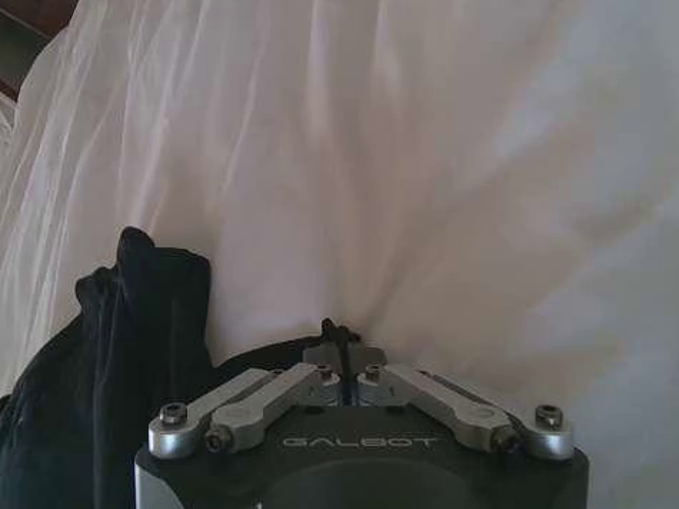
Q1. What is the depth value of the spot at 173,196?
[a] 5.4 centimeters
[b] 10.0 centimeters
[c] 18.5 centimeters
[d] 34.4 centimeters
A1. [d] 34.4 centimeters

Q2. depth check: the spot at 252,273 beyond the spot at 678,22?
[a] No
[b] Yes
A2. [b] Yes

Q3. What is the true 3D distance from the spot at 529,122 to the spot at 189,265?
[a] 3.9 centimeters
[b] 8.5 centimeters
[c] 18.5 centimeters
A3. [c] 18.5 centimeters

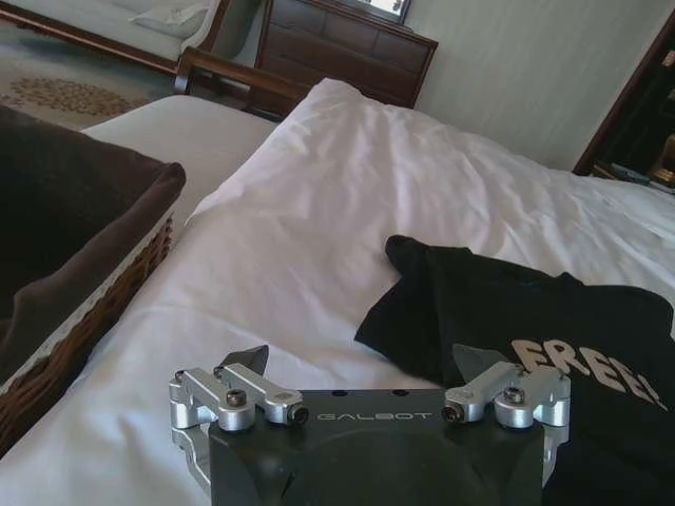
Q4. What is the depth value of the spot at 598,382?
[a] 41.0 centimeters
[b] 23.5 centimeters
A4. [a] 41.0 centimeters

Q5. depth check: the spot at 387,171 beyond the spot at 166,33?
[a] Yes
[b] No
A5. [b] No

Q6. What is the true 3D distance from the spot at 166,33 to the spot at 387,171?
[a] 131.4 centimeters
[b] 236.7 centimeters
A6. [b] 236.7 centimeters

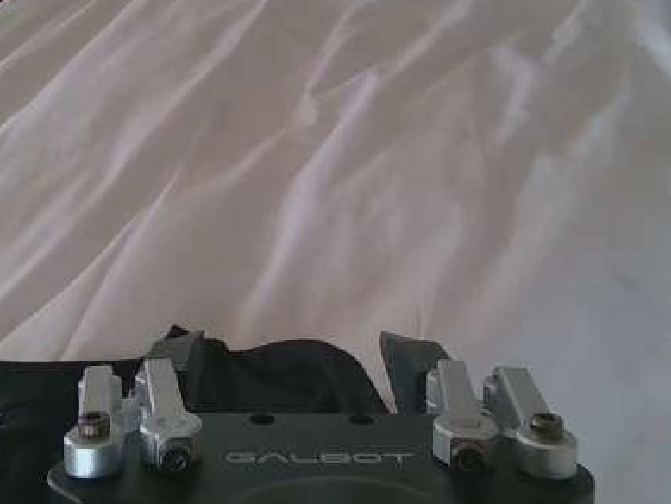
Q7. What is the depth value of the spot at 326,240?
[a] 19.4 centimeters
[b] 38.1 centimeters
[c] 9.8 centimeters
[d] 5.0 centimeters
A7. [b] 38.1 centimeters

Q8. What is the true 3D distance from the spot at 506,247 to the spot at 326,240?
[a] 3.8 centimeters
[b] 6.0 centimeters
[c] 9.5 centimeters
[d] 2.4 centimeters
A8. [c] 9.5 centimeters

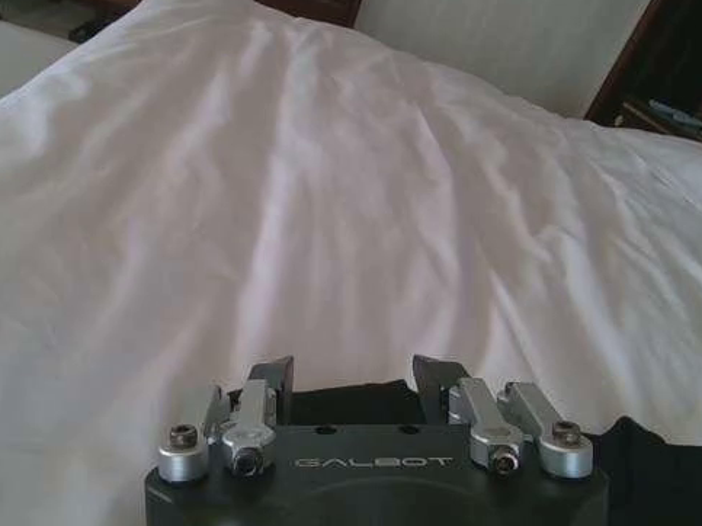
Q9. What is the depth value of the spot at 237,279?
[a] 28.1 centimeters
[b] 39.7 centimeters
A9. [b] 39.7 centimeters

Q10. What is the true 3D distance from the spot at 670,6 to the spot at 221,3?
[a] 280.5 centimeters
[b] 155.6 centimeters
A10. [a] 280.5 centimeters

